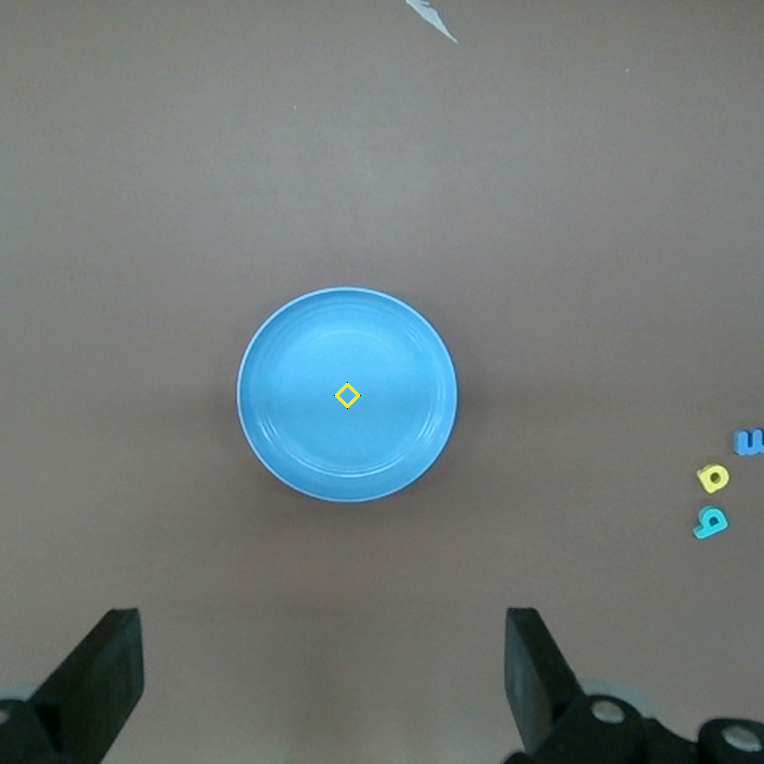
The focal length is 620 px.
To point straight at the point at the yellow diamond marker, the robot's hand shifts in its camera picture up.
